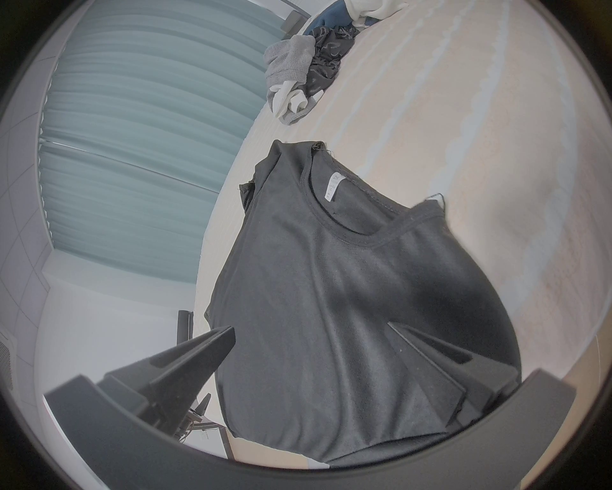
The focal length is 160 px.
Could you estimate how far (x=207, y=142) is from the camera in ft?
3.85

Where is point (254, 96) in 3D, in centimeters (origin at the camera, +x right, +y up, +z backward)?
(-42.3, 122.9, -104.7)

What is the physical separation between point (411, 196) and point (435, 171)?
1.01 inches

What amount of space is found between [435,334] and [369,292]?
0.170 ft

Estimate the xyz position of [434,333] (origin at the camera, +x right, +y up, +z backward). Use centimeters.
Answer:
(7.5, -5.1, -7.3)

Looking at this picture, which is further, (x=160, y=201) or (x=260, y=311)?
(x=160, y=201)

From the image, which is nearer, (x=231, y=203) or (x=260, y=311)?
(x=260, y=311)

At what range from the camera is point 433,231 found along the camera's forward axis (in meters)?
0.09

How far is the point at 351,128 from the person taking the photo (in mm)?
173

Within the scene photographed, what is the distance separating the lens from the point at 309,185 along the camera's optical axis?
0.677 ft

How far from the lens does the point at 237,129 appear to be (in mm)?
1193

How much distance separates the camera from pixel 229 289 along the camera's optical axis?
36.7cm

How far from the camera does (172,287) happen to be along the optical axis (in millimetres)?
2042

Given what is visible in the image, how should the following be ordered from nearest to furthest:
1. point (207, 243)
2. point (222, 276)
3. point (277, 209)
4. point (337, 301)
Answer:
1. point (337, 301)
2. point (277, 209)
3. point (222, 276)
4. point (207, 243)

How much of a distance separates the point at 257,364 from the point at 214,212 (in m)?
1.15

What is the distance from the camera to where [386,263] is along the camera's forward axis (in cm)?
10.8

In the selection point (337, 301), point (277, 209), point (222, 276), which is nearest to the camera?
point (337, 301)

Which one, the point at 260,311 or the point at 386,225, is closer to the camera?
the point at 386,225

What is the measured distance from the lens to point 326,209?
17.7cm

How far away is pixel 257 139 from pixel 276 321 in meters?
0.69

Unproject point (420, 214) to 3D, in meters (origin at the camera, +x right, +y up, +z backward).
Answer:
(0.074, 0.020, -0.092)

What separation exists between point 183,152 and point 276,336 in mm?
1700

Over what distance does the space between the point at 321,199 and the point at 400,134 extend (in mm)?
107
